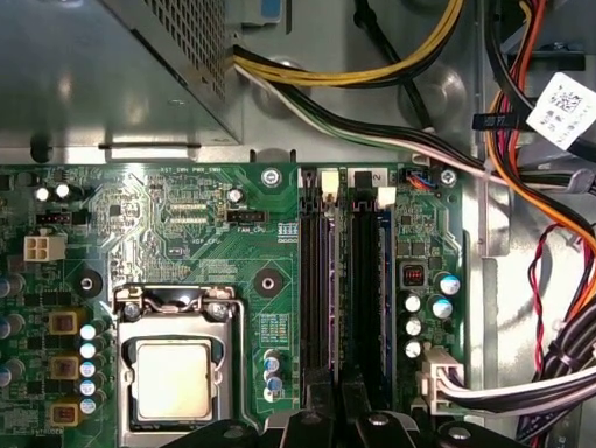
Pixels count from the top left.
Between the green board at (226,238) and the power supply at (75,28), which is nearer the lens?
The power supply.
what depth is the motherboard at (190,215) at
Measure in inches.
7.5in.
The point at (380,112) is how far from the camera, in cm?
19.6cm.
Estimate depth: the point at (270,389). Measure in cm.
18.9cm.
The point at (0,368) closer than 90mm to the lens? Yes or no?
No.
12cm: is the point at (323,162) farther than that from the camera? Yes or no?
Yes.
